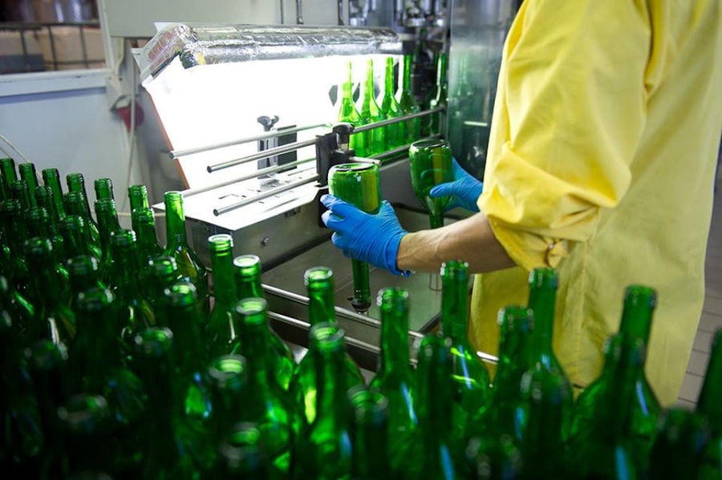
I need to know which of pixel (x=664, y=250) and the metal rod at (x=242, y=141) is farther from the camera.
=> The metal rod at (x=242, y=141) is the farther one.
Which of the bottle neck at (x=543, y=320) and the blue latex glove at (x=365, y=232) is at the greater distance from the camera?
=> The blue latex glove.
Report the point-to-point distance between the blue latex glove at (x=365, y=232) and the bottle neck at (x=543, y=320). Use mm.
=> Approximately 381 mm.
Is the camera closer to pixel (x=684, y=296) than to pixel (x=298, y=238)?
=> yes
Find the distance between pixel (x=142, y=3) and the camera. Use mm.
=> About 1904 mm from the camera.
The metal rod at (x=242, y=141) from pixel (x=142, y=3), distance in mm?
=> It comes to 774 mm.
